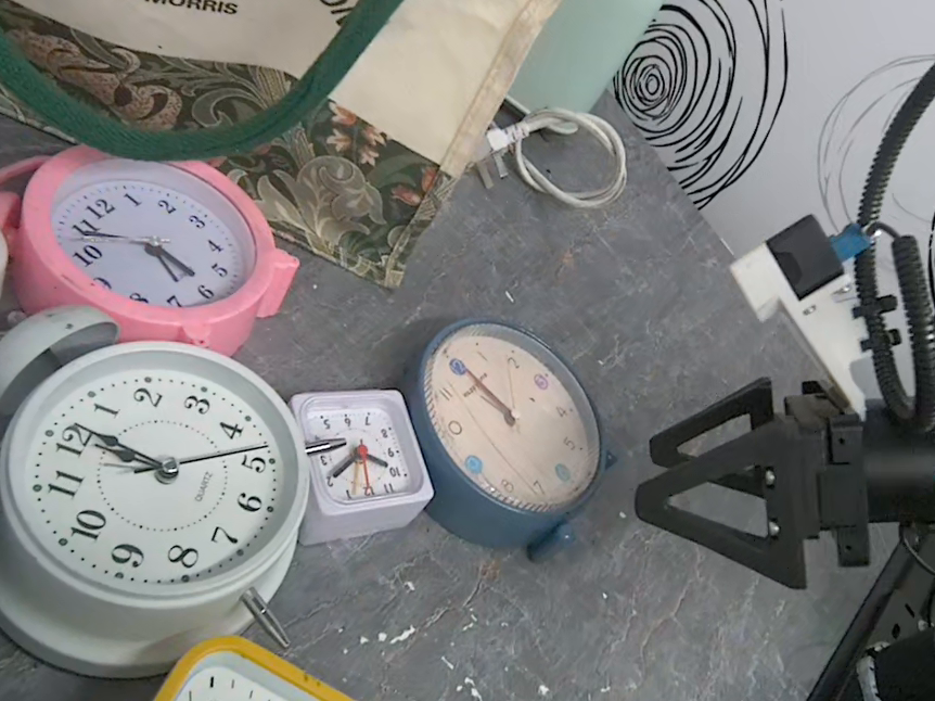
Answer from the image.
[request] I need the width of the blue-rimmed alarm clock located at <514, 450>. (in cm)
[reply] 12.0
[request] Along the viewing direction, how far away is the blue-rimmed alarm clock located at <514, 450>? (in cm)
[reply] 40.0
